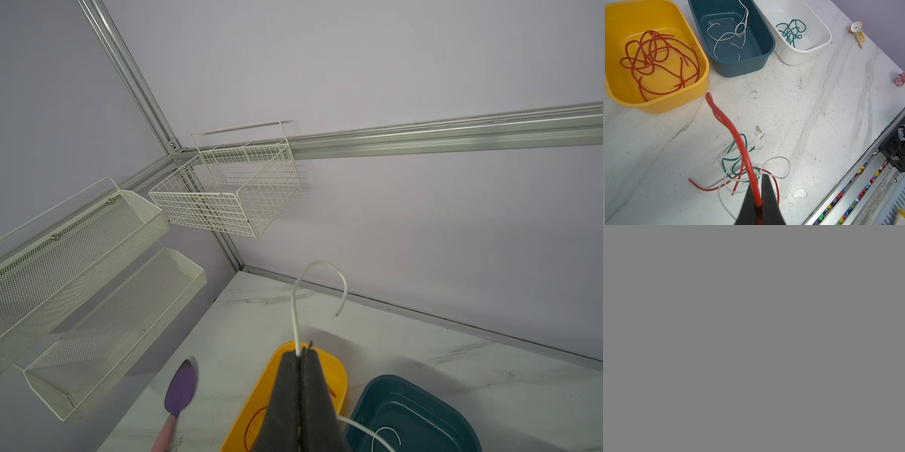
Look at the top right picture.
Could you estimate how far the point at (871, 211) is from the camera? Tell me briefly.
I'd say 26cm.
I need to know if the point at (864, 68) is closer than 21cm to the camera. Answer yes or no.
no
If I drew a straight line from the point at (619, 78) to the point at (664, 18), how long would it be? Tell me briefly.
About 18cm apart.
From where this photo was taken, how far away is the point at (711, 214)? Tell me briefly.
The depth is 23cm.
how far apart the point at (711, 214) and the point at (864, 68)
Tell me briefly.
Estimated: 58cm.
What's the length of the vector from the point at (899, 44) to the point at (871, 211)? Tell me briefly.
Best guess: 59cm.
Please report the distance between the lens and the point at (836, 38). Tell me briefly.
46cm or so.
